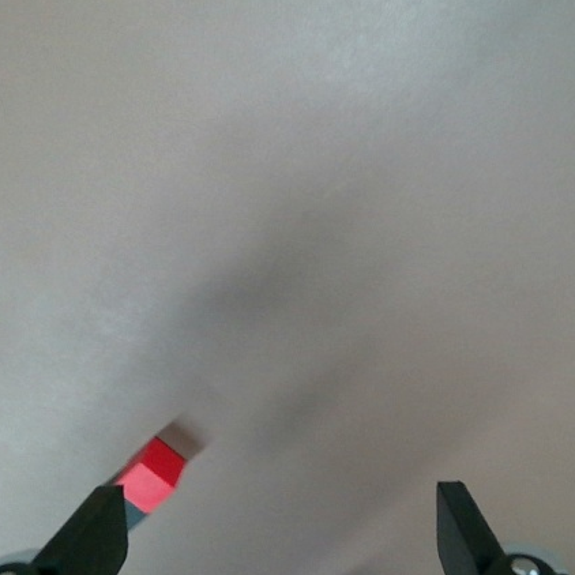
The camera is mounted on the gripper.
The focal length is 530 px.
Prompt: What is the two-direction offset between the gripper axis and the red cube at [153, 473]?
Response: Left 4.4 in, then down 3.9 in

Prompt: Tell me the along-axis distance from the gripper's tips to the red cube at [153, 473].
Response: 8.9 in

